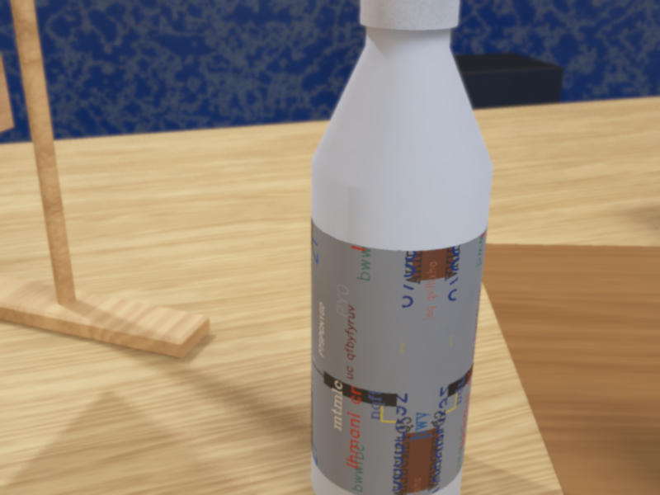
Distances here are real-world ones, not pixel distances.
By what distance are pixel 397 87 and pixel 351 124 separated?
0.058 feet

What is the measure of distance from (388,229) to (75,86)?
3.292m

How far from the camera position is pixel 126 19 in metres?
3.149

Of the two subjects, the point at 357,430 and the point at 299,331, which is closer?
the point at 357,430

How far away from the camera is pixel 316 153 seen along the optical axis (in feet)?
0.799

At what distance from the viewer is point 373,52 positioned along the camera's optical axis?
225 mm

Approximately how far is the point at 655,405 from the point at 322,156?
21.4 cm

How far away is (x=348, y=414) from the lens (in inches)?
10.12

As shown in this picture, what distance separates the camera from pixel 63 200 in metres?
0.592

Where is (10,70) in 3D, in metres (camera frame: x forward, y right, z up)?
(3.184, -1.372, 0.760)

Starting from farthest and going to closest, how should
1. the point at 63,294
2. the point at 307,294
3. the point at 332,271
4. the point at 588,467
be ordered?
the point at 307,294 → the point at 63,294 → the point at 588,467 → the point at 332,271

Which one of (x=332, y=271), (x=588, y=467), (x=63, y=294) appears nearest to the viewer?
(x=332, y=271)

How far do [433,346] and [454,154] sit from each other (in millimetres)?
64

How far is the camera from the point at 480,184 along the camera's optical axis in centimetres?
22.9

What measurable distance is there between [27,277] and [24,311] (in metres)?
0.067

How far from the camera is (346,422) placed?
259 millimetres

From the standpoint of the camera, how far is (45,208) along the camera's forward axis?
382 millimetres

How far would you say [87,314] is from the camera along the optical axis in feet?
1.298

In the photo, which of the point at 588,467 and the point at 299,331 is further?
the point at 299,331

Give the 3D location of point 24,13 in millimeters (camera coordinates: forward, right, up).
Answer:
(344, -142, 108)

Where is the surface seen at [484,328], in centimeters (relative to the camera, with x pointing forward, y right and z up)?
(41.0, 8.6, -4.5)

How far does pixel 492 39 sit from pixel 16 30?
10.589 ft

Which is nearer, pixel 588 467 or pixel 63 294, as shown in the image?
pixel 588 467
